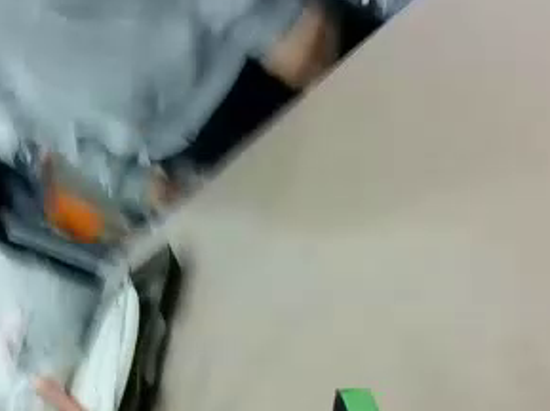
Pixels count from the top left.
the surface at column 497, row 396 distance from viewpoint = 13.1 in
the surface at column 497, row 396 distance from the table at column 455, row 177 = 6.0 in
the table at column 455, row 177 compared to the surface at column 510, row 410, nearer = The surface at column 510, row 410
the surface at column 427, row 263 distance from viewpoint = 17.0 in
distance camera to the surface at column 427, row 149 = 18.7 in
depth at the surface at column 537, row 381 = 12.3 in
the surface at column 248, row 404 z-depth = 22.6 in
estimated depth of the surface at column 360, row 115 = 23.1 in
